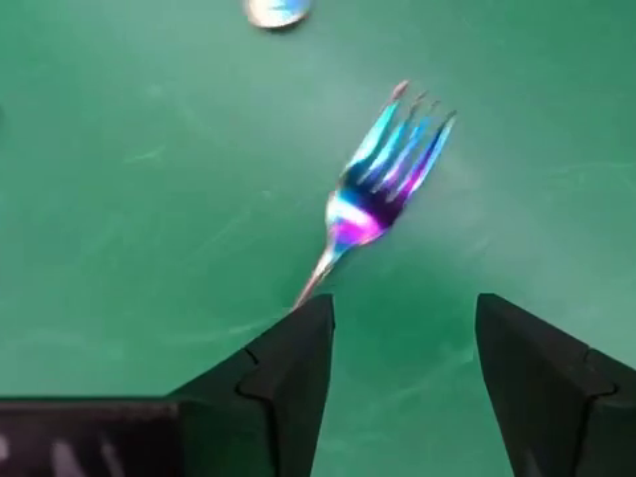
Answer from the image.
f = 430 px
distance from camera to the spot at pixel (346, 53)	14.9 centimetres
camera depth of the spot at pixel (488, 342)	9.3 centimetres
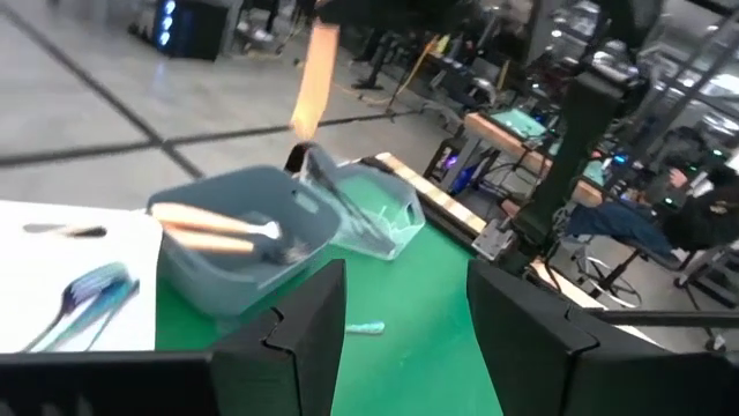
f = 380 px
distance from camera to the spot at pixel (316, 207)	49.7 centimetres
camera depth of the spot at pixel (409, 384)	42.2 centimetres
